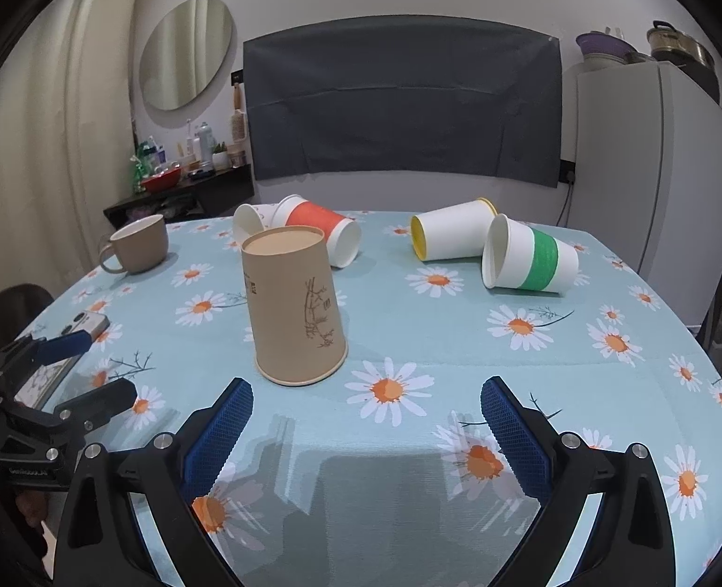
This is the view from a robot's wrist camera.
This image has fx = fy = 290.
[request] What's the depth of the surface at (439, 264) in this frame?
[reply] roughly 31.7 cm
[request] What's the distance to the surface at (152, 262) from the camera position?
[reply] roughly 35.4 cm
[request] How much extra distance from the camera does the surface at (383, 156) have compared with the surface at (200, 231)?
[reply] roughly 41.5 cm
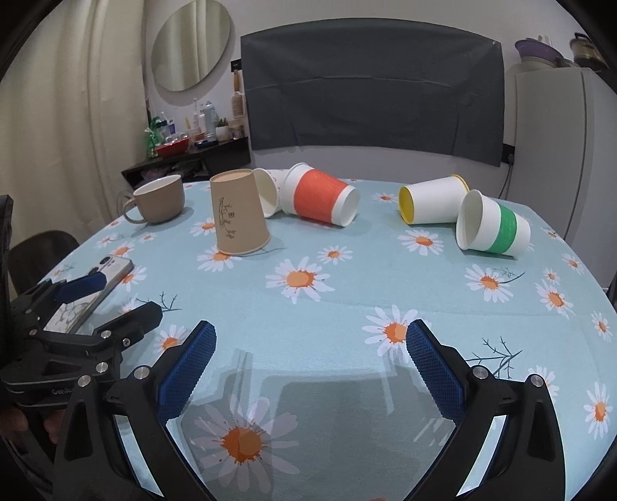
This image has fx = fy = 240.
[request] What's the depth of the surface at (345, 93) in this frame?
[reply] roughly 78.0 cm
[request] What's the distance to the surface at (381, 382) from the camera position?
[reply] roughly 13.2 cm
[request] How much extra distance from the camera does the surface at (159, 93) have compared with the surface at (388, 348)?
[reply] roughly 77.5 cm
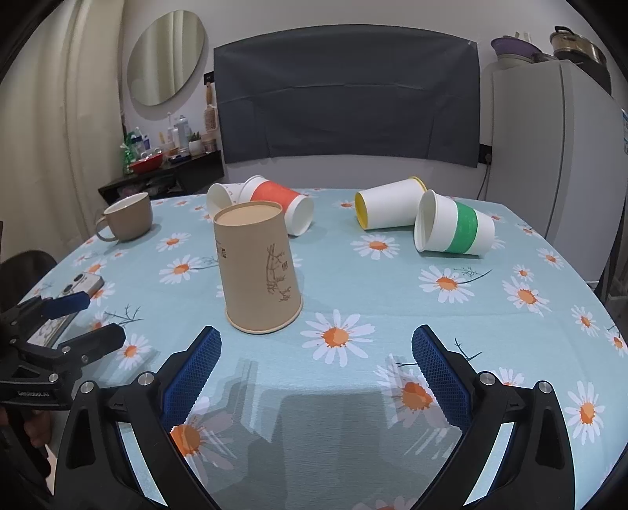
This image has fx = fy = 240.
[request] What's the depth of the surface at (491, 374) in this frame?
[reply] roughly 6.3 cm
[request] What's the distance to the surface at (146, 346) from the camera position?
[reply] roughly 16.3 cm
[request] How much extra distance from the camera does the surface at (397, 256) have compared with the surface at (466, 309)?
[reply] roughly 8.0 cm
